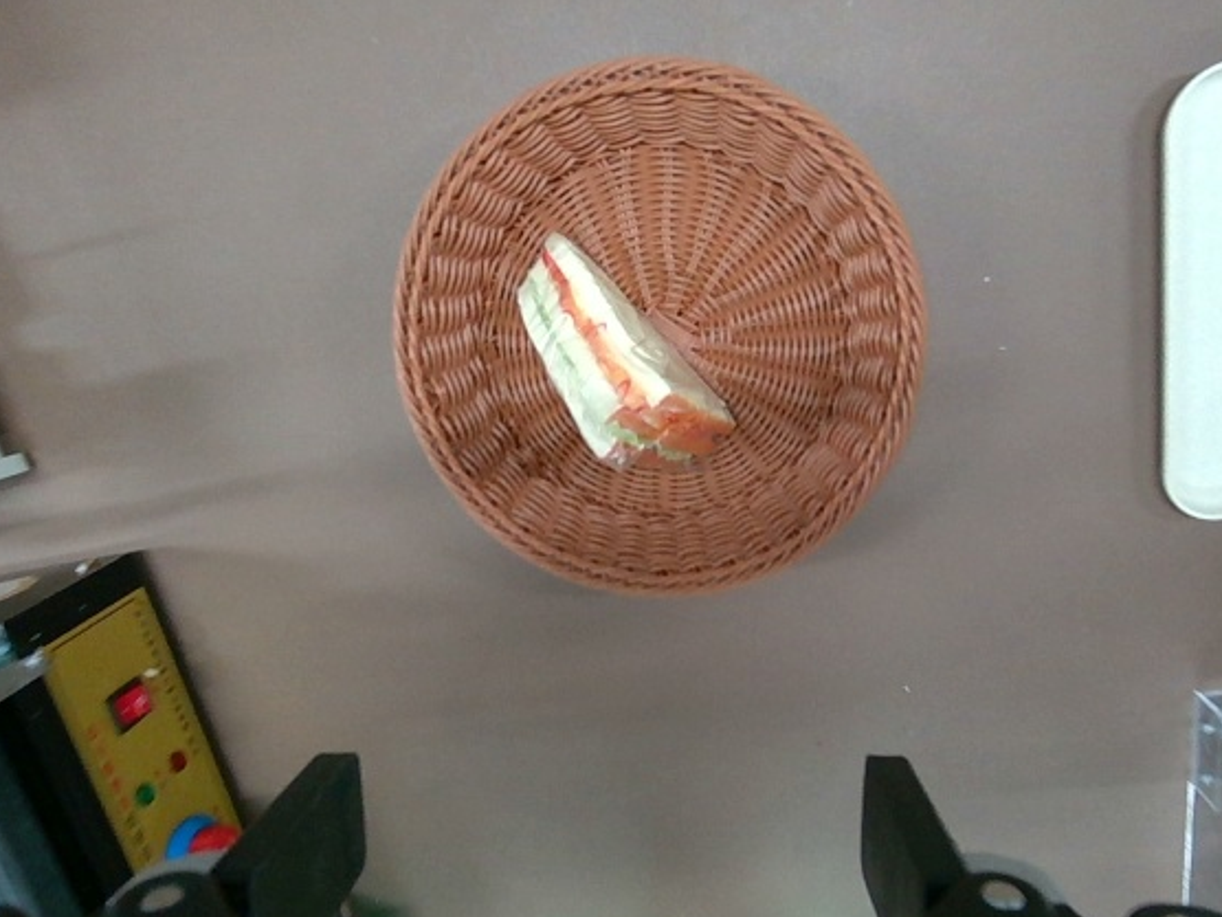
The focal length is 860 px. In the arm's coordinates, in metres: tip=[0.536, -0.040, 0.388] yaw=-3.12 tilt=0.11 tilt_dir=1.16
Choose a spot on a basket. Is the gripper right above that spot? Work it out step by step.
Basket: pixel (842, 429)
Where the gripper would land: (682, 444)
Error right in the picture ≈ 0.092 m
Error up in the picture ≈ -0.004 m
Picture right, in the arm's axes = (cos(yaw), sin(yaw)) = (cos(-3.12), sin(-3.12)) = (-1.000, -0.022)
Picture up, in the arm's axes = (-sin(yaw), cos(yaw)) = (0.022, -1.000)
Move = error right · picture right + error up · picture up = 0.092 · (-1.000, -0.022) + (-0.004) · (0.022, -1.000) = (-0.092, 0.002) m
Goal = tip + move = (0.536, -0.040) + (-0.092, 0.002) = (0.444, -0.038) m
Length of the move = √((-0.092)² + 0.002²) = 0.092 m
Lined up (within 0.02 m)? 0.092 ≥ 0.02, so no
